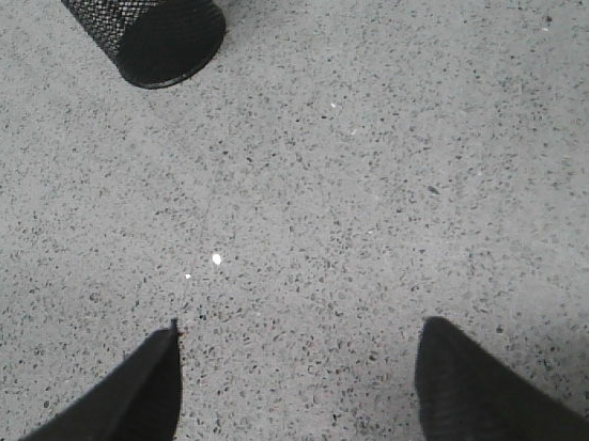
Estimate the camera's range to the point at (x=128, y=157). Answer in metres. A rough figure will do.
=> Approx. 0.34 m.
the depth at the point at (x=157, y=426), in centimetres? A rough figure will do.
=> Approx. 10 cm.
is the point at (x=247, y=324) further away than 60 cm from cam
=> Nope.
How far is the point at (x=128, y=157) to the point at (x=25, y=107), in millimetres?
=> Approx. 113 mm.
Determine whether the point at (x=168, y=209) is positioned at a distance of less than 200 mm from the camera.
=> Nope.
